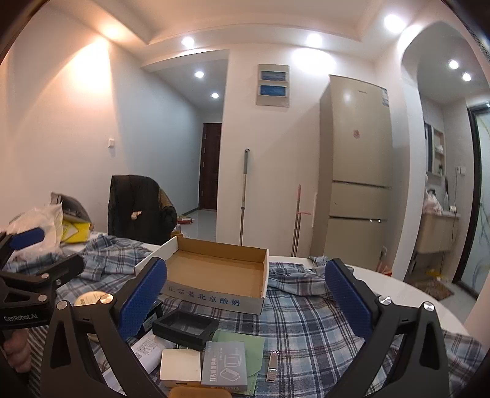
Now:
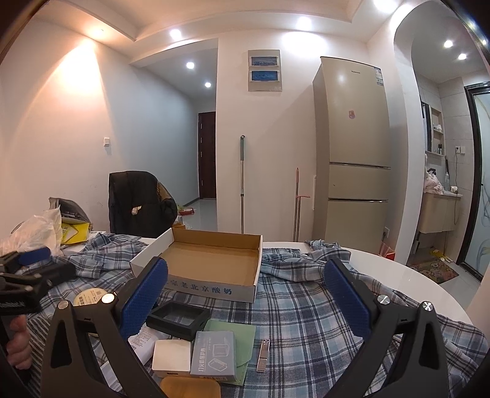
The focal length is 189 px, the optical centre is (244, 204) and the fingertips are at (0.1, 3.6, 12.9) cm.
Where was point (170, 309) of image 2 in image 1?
[176, 318]
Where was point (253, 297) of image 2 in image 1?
[260, 309]
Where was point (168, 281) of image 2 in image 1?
[174, 288]
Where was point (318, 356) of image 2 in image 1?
[325, 367]
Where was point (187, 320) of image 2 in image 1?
[194, 330]
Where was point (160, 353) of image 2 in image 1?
[167, 362]
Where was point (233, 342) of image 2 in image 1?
[244, 353]
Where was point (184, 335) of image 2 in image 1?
[193, 344]
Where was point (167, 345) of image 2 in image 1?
[175, 354]
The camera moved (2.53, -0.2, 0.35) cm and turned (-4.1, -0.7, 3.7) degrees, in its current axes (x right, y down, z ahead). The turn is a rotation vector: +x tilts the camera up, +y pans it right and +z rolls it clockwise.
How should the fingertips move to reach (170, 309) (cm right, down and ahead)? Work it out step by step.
Match in image 1: (176, 318)
Lens distortion: too large to triangulate
Estimated depth ≈ 24.0 cm
Right of the camera ≈ -11.3 cm
Down from the camera ≈ 16.0 cm
From the fingertips = (right, down, depth) − fingertips = (-11.3, 16.0, 24.0) − (0.1, 3.6, 12.9) = (-11.4, 12.4, 11.1) cm
If I closed now, would that point be between the fingertips? no
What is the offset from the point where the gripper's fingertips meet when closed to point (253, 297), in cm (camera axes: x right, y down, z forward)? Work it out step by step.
Match in image 1: (260, 309)
Lens distortion: too large to triangulate
Estimated depth ≈ 27.2 cm
Right of the camera ≈ 1.5 cm
Down from the camera ≈ 14.7 cm
From the fingertips = (right, down, depth) − fingertips = (1.5, 14.7, 27.2) − (0.1, 3.6, 12.9) = (1.4, 11.1, 14.3) cm
If I closed now, would that point be between the fingertips? no
